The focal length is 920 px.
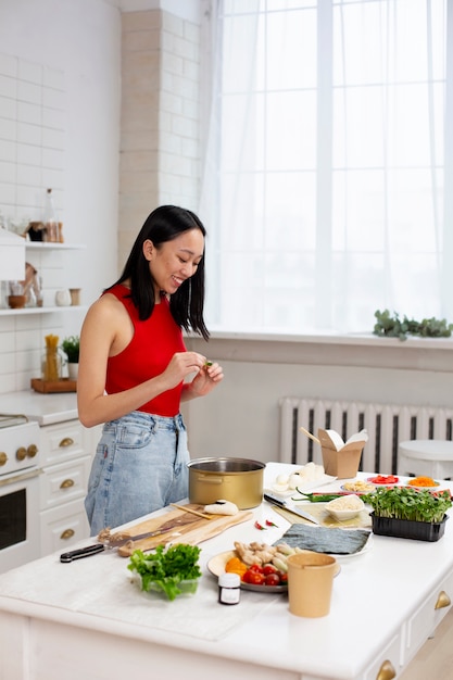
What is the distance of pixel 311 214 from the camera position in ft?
18.0

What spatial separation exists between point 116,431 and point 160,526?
41cm

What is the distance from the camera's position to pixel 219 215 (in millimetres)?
5699

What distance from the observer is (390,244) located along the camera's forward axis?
5.20 m

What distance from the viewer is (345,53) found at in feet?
17.3

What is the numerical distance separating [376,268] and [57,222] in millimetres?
1822

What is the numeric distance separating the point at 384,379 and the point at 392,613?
337 centimetres

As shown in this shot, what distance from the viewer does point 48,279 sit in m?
4.93

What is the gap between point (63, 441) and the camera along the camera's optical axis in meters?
4.32

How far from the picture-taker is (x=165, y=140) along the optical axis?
17.8ft

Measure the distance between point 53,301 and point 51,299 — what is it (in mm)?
30

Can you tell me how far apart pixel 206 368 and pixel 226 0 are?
3530 millimetres

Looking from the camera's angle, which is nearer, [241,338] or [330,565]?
[330,565]

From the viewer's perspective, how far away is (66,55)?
5008mm

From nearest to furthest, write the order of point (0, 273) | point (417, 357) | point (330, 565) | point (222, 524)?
point (330, 565) < point (222, 524) < point (0, 273) < point (417, 357)

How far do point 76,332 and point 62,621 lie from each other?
3482mm

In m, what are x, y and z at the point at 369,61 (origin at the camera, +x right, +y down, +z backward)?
(0.81, -1.58, -5.22)

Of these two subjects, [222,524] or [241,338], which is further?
[241,338]

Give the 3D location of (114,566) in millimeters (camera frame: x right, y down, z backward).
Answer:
(-254, 515, -2088)

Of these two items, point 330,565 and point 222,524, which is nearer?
point 330,565

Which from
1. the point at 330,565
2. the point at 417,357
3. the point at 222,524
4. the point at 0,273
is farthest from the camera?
the point at 417,357

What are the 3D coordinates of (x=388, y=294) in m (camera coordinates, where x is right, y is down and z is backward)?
(0.92, -0.26, -5.21)

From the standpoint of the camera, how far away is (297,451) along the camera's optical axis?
17.3ft
